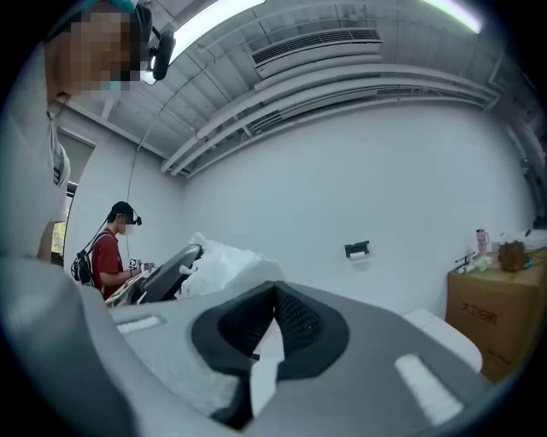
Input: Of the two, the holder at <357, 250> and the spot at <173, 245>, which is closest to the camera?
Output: the holder at <357, 250>
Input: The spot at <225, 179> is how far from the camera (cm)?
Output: 168.6 centimeters
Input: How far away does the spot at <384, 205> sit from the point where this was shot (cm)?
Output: 91.3 centimeters
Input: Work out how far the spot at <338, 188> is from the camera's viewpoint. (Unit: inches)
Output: 43.1 inches
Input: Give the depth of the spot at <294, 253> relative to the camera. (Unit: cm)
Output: 113.5 centimeters
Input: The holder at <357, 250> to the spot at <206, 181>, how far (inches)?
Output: 85.0 inches
